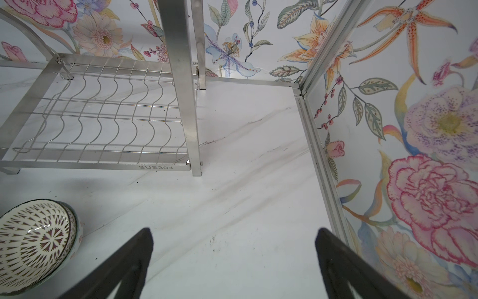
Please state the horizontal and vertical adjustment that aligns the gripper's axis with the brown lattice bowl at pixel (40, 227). The gripper should go 34 cm left and 17 cm down.
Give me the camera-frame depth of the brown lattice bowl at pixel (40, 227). I'd say 29 cm.
